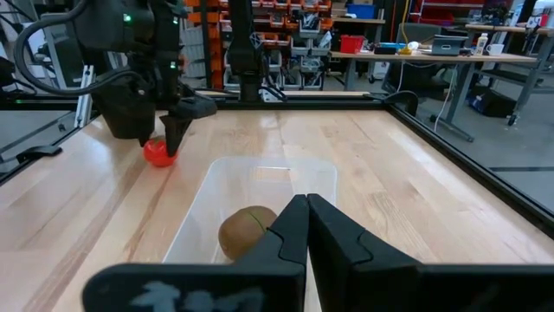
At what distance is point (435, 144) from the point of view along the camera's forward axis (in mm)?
558

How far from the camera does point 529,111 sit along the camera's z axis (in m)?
3.465

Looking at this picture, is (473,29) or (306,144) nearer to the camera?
(306,144)

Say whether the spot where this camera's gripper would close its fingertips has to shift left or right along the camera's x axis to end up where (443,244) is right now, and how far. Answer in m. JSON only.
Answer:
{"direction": "right", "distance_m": 0.186}

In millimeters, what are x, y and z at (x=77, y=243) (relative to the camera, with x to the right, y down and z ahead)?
(-224, 96, 309)

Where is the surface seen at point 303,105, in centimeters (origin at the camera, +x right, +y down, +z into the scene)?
(6.6, -13.5, 73.5)

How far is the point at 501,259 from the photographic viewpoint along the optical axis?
0.313m

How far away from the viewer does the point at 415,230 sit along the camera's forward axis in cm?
35.1

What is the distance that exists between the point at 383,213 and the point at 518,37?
12.164 feet

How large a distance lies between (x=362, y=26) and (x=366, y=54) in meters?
1.558

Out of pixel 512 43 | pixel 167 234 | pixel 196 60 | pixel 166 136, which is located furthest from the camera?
pixel 512 43

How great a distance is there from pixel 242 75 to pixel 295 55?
1566 mm

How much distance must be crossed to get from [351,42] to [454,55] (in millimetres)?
876

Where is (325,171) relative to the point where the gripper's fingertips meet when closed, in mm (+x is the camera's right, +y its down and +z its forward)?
(67, 5, 355)

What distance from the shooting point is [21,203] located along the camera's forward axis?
362mm

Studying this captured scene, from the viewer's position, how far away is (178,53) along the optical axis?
15.36 inches

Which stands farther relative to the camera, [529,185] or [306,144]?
[529,185]

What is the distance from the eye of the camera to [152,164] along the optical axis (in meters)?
0.459

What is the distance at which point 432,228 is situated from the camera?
1.165 feet

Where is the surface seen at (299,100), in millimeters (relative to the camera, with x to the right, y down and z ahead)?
(57, -148, 746)

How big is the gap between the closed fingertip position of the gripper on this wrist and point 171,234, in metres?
0.267

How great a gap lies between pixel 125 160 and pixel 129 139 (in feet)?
0.280

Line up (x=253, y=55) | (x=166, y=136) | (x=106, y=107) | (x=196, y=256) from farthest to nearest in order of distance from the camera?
(x=253, y=55) > (x=106, y=107) > (x=166, y=136) > (x=196, y=256)

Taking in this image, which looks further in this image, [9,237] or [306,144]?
[306,144]

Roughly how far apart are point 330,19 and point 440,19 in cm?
239.2

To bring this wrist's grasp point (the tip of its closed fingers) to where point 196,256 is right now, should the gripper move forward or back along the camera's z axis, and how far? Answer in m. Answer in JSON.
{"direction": "forward", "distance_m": 0.185}

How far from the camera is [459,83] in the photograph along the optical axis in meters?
2.868
